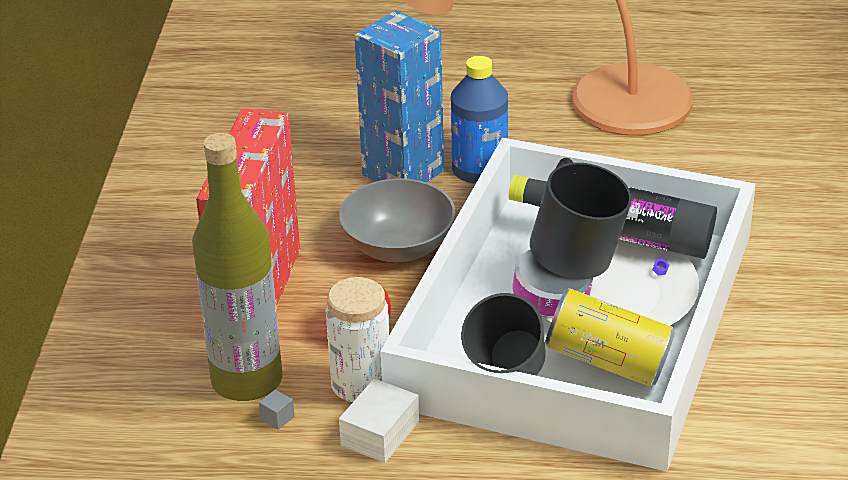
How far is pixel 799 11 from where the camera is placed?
95.54 inches

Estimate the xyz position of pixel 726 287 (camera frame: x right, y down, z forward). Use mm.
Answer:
(328, 52, 1909)

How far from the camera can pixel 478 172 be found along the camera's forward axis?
6.935 feet

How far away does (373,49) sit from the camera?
2.011m

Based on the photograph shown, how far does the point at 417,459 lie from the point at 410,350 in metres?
0.109

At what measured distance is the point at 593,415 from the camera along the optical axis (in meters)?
1.723

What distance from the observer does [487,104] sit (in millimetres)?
2061

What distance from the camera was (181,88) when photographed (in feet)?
7.577

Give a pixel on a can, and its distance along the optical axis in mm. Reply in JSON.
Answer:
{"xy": [610, 337], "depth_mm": 1789}

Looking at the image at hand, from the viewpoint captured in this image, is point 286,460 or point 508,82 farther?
point 508,82

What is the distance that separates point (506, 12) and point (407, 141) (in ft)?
1.482

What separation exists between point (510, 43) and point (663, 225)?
0.527 metres

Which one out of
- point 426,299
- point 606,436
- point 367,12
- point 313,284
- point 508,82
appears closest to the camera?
point 606,436

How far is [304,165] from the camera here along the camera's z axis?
2164 mm

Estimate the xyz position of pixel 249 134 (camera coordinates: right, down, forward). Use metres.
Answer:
(-0.187, -0.113, 1.879)

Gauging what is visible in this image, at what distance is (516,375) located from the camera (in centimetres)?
173.9

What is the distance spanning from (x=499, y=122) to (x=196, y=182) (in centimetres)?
37.8

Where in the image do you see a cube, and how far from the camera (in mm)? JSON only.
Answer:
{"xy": [276, 409], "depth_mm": 1782}

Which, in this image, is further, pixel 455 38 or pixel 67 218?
pixel 67 218
